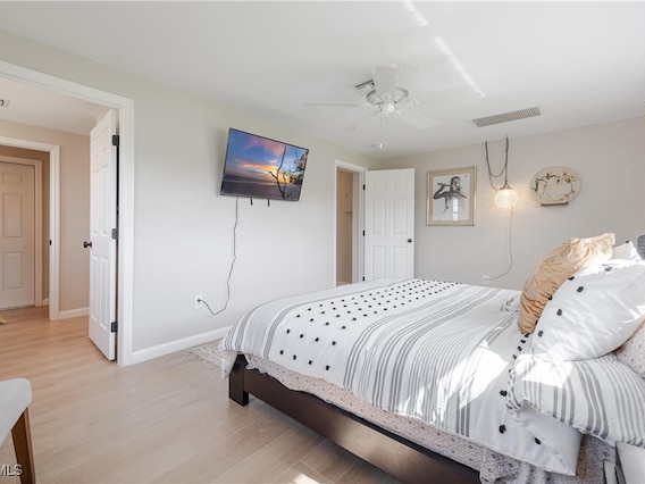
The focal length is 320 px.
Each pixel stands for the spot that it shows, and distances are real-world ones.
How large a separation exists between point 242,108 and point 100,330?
247 centimetres

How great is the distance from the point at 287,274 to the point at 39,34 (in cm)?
298

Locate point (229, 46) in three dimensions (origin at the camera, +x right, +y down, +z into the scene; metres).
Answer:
(-0.63, -1.32, 2.15)

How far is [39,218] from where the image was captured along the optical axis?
427 centimetres

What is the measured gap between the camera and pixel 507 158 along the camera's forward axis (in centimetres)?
429

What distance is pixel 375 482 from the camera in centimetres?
144

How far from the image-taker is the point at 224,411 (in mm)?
1927

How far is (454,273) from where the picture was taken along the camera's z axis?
4.74m

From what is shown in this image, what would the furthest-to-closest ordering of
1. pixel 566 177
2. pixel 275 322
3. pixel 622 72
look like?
1. pixel 566 177
2. pixel 622 72
3. pixel 275 322

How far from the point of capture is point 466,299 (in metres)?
2.22

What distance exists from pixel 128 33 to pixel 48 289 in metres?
4.11

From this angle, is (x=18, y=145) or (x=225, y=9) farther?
(x=18, y=145)

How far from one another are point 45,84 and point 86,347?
219 cm

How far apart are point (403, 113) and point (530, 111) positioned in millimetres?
1655

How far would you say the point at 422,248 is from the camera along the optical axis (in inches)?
197

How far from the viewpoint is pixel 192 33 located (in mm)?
2011

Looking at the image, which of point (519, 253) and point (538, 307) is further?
point (519, 253)

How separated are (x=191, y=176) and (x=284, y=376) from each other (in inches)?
81.8

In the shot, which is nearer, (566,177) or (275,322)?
(275,322)

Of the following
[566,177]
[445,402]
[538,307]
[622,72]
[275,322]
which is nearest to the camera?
[445,402]

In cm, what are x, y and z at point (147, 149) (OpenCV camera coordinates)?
(-147, -77, 264)

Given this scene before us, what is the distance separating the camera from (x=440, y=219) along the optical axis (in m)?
4.84

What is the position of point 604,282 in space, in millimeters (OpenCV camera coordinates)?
(912, 131, 1096)
